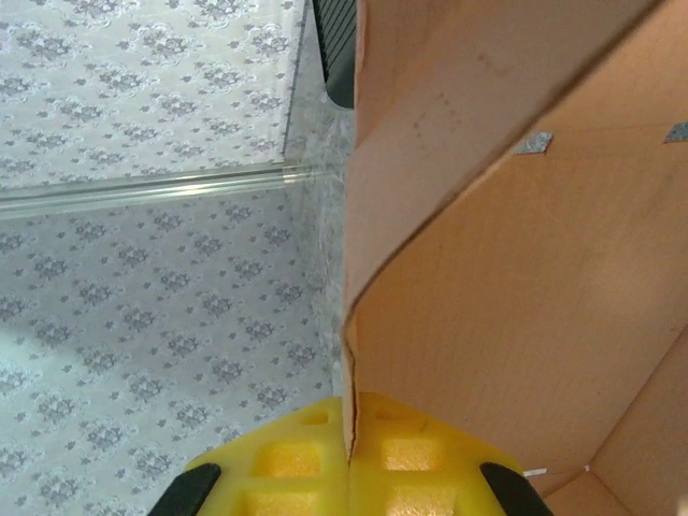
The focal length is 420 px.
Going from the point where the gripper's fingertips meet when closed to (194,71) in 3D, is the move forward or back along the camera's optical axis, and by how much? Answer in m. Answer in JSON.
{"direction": "forward", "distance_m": 0.469}

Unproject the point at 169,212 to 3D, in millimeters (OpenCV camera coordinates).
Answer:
(-330, -87, 784)

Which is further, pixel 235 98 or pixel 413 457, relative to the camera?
pixel 235 98

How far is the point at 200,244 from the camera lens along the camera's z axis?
0.777m

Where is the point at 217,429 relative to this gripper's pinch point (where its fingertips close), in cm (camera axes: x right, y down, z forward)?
(-20.8, 24.2, 58.4)

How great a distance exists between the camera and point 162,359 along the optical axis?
0.697 meters

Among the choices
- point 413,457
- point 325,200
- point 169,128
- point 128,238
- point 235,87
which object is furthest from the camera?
point 128,238

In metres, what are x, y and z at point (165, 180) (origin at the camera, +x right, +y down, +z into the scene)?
(-0.335, -0.146, 0.776)

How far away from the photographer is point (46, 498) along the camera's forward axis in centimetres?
60.2

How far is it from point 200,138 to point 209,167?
94mm

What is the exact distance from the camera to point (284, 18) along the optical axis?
516mm

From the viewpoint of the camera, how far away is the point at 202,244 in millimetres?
778

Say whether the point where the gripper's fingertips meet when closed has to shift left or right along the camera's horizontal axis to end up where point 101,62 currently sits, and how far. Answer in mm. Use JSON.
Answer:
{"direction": "left", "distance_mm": 305}

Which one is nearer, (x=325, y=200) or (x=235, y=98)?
(x=325, y=200)

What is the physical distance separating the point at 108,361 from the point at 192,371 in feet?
0.443

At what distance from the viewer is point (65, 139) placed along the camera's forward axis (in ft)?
2.056

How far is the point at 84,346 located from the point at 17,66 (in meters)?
0.417

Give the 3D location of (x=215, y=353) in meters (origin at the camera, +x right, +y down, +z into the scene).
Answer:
(-0.223, 0.162, 0.718)

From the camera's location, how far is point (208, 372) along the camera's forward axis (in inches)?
27.76

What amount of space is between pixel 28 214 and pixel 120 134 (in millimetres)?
249

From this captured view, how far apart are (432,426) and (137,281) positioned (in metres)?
0.758

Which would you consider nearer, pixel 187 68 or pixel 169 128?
pixel 187 68

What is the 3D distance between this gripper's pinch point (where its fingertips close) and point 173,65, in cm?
58.2

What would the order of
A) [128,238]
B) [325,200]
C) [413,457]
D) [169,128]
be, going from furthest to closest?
1. [128,238]
2. [169,128]
3. [325,200]
4. [413,457]

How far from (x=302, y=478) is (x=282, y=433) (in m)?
0.014

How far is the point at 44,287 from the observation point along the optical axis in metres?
0.696

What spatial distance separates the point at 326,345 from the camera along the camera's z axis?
673 mm
